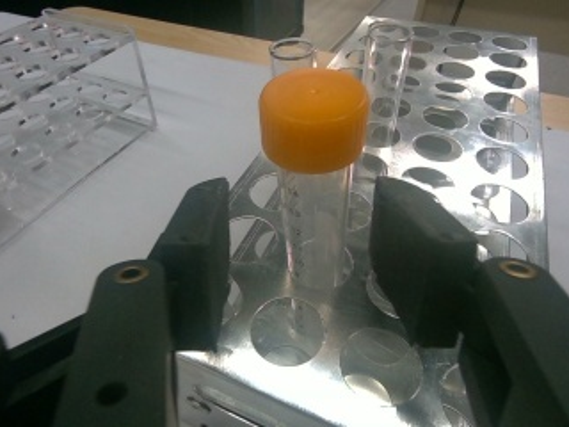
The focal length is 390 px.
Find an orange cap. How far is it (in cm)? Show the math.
Location: (313, 102)
Opposite edges: (260, 121), (365, 121)
Apparent size = 365 - 260 = 105 px
Actual size: about 1.9 cm
Depth = focal length * actual size / apparent size = 390 * 1.9 / 105 = 7.1 cm
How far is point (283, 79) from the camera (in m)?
0.07
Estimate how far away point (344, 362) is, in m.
0.09
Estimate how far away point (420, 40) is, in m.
0.22
